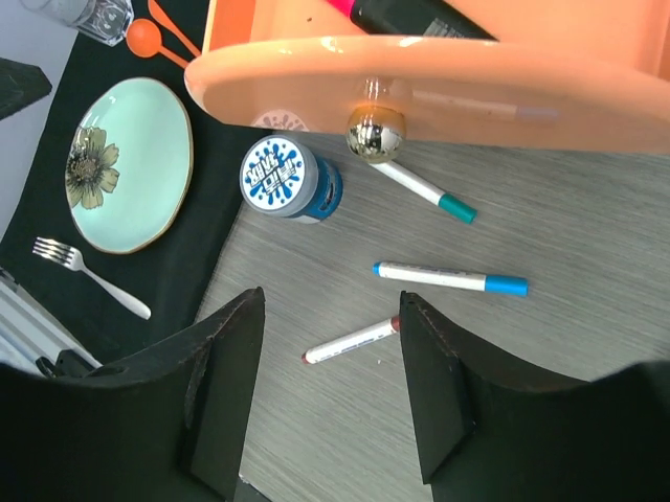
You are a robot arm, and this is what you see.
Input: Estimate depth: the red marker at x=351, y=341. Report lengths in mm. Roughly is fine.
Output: From the viewpoint of this photo, the red marker at x=351, y=341 is 356 mm away.
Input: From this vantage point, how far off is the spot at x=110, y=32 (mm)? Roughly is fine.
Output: The scene depth at the spot at x=110, y=32 is 493 mm.
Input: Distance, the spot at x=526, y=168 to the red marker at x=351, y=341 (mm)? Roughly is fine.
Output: The vector from the spot at x=526, y=168 to the red marker at x=351, y=341 has a length of 200 mm.
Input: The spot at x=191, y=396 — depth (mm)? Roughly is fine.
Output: The spot at x=191, y=396 sits 77 mm from the camera.
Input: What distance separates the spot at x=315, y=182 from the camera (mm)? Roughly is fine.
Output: The image puts the spot at x=315, y=182 at a depth of 328 mm.
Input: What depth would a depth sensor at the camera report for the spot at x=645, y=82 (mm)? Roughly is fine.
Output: The distance between the camera and the spot at x=645, y=82 comes out to 105 mm.
